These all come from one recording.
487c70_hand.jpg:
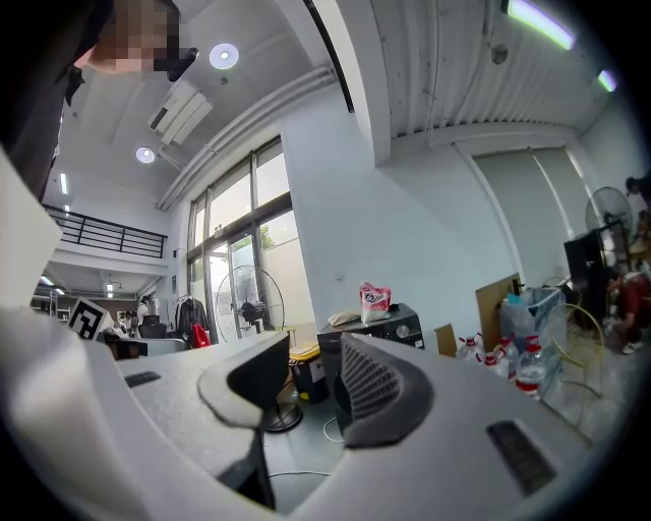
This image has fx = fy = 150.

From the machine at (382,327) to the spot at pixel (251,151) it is 4.2 metres.
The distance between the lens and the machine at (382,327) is 0.7 metres.
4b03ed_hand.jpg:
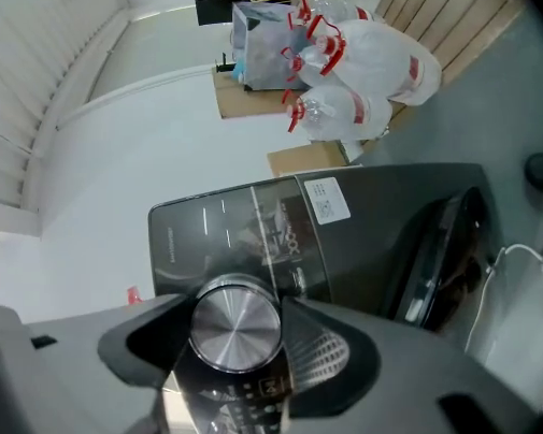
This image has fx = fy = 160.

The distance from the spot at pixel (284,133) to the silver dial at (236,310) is 1.2 metres.
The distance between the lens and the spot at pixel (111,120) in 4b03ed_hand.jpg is 0.8 metres.
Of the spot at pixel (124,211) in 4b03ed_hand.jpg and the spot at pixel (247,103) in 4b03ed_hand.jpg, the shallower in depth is the spot at pixel (124,211) in 4b03ed_hand.jpg.
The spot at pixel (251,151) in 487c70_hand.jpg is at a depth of 3.0 metres.
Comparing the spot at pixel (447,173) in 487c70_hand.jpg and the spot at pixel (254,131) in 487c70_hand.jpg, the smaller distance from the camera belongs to the spot at pixel (447,173) in 487c70_hand.jpg.
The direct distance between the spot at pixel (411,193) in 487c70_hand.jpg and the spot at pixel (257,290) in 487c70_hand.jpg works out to 2.5 metres.
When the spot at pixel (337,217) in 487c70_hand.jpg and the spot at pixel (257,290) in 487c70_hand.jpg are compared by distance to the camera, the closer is the spot at pixel (337,217) in 487c70_hand.jpg.
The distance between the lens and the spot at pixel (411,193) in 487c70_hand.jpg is 1.5 metres.
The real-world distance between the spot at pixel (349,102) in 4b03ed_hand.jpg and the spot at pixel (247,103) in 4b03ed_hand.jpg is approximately 0.7 metres.
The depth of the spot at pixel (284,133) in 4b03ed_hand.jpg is 1.1 metres.
